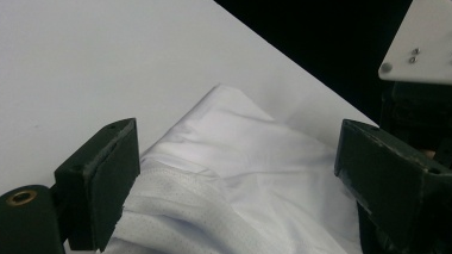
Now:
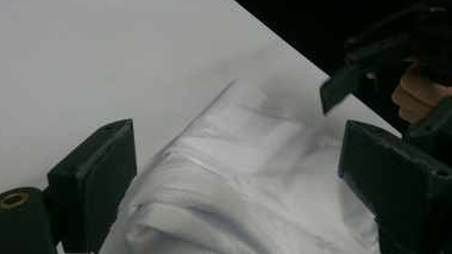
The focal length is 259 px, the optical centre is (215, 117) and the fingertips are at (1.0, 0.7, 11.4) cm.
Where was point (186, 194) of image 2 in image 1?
[156, 202]
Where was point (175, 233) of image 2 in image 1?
[143, 243]
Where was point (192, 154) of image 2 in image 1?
[169, 160]
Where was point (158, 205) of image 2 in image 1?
[127, 215]
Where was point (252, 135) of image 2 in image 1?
[234, 139]
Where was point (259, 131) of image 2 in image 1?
[242, 135]
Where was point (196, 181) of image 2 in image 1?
[169, 188]
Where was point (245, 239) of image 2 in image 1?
[217, 247]
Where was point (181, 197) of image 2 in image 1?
[151, 205]
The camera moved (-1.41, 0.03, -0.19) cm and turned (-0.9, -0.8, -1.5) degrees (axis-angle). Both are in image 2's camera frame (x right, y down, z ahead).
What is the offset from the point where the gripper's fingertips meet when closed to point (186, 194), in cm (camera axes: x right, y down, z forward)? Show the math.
Match in image 1: (156, 202)
Lens distortion: small
Without the rotation = (156, 202) rotated by (0.9, 0.8, 1.5) degrees = (158, 196)
Shift in x = 158 - 186 = -28 px
Pixels from centre = 158 - 215 = -57 px
Depth = (focal length · move right - pixels from centre · move ahead) / shift = (259 · (-1.41) - (-57) · (-0.19)) / (-28) = (-365.19 - 10.83) / (-28) = -376.02 / (-28) = 13.4 cm
Right of the camera = (x - centre x) · depth / focal length = (186 - 215) · 13.4 / 259 = -1.5 cm
Down from the camera = (y - centre y) · depth / focal length = (194 - 117) · 13.4 / 259 = 4.0 cm
From the fingertips = (right, down, depth) - fingertips = (-1.5, 4.0, 13.4) - (1.0, 0.7, 11.4) = (-2.5, 3.3, 2.0) cm
If I closed now, would that point be between the fingertips? no
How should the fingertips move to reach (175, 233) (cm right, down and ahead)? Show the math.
Match in image 1: (143, 243)
Lens distortion: small
Without the rotation = (143, 243) rotated by (0.9, 0.8, 1.5) degrees = (144, 236)
Shift in x = 144 - 175 = -31 px
Pixels from centre = 144 - 215 = -71 px
Depth = (focal length · move right - pixels from centre · move ahead) / shift = (259 · (-1.41) - (-71) · (-0.19)) / (-31) = (-365.19 - 13.49) / (-31) = -378.68 / (-31) = 12.2 cm
Right of the camera = (x - centre x) · depth / focal length = (175 - 215) · 12.2 / 259 = -1.9 cm
Down from the camera = (y - centre y) · depth / focal length = (233 - 117) · 12.2 / 259 = 5.5 cm
From the fingertips = (right, down, depth) - fingertips = (-1.9, 5.5, 12.2) - (1.0, 0.7, 11.4) = (-2.9, 4.8, 0.8) cm
If I closed now, would that point be between the fingertips? no
